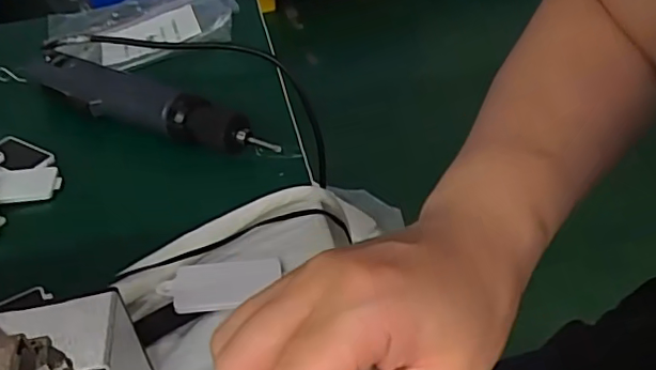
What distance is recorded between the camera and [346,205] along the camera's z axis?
909 mm

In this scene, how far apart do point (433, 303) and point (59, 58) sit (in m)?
0.442

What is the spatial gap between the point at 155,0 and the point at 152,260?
1.355ft

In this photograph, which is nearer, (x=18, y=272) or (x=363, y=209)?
(x=18, y=272)

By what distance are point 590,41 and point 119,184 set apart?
1.063 ft

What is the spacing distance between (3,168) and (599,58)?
0.412 meters

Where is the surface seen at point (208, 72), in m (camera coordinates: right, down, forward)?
(-0.117, -0.111, 0.591)

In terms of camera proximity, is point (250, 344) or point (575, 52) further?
point (575, 52)

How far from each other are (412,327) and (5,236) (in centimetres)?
33.1

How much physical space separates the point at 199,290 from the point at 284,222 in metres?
0.075

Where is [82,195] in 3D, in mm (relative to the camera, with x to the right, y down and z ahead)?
(-180, 7, 440)

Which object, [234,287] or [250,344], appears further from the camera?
[234,287]

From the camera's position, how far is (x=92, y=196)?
438 millimetres

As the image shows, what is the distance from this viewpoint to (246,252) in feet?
1.232

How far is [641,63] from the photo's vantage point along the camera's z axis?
12.14 inches

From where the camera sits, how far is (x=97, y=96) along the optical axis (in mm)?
487

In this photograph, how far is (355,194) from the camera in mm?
904

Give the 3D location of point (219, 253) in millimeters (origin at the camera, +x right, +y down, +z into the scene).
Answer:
(-67, 43, 371)

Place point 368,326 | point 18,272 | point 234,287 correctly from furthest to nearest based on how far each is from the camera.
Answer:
point 18,272, point 234,287, point 368,326

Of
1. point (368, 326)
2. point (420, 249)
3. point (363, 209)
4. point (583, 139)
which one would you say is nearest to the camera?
point (368, 326)

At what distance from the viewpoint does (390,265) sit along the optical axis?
197mm

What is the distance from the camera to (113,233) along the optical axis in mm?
400

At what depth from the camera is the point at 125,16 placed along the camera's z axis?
66.6cm
